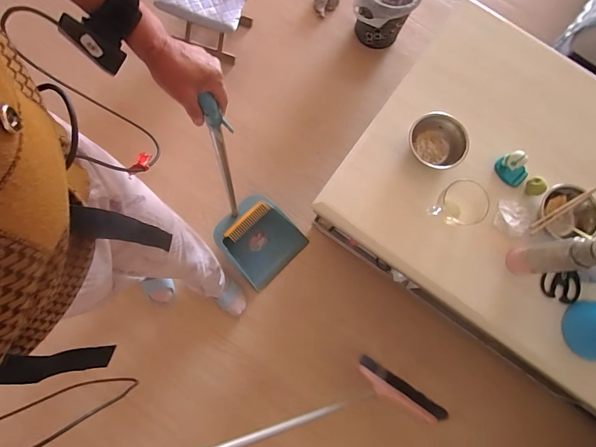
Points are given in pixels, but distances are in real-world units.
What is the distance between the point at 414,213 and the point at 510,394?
2.369 feet

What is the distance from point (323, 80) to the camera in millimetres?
1476

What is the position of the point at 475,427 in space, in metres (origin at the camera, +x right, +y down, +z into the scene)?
(0.574, 0.658, 1.123)

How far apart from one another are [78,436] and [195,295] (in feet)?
1.671

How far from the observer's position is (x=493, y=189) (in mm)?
894

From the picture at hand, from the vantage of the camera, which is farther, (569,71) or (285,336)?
(285,336)

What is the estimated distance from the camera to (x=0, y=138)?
0.183 m

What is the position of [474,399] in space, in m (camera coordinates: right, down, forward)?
(0.573, 0.573, 1.129)

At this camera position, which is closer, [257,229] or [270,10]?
[257,229]

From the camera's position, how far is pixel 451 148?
89.9 cm

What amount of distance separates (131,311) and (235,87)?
92.7 cm

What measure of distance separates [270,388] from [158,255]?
2.436ft

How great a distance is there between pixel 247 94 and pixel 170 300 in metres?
0.839

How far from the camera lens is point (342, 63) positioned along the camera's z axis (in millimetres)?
1492

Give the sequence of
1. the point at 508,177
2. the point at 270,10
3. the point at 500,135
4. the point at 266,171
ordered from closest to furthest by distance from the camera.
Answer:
1. the point at 508,177
2. the point at 500,135
3. the point at 266,171
4. the point at 270,10

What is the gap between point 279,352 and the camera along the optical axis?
1.216 meters

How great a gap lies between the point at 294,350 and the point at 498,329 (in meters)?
0.656

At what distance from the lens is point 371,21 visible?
4.281 feet

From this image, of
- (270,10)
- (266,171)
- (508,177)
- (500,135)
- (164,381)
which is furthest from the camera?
(270,10)

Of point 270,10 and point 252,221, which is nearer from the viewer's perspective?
point 252,221

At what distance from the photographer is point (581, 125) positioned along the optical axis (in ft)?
3.064

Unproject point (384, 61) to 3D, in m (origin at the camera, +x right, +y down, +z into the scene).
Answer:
(0.369, -0.689, 1.481)

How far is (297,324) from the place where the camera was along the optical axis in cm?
124.9
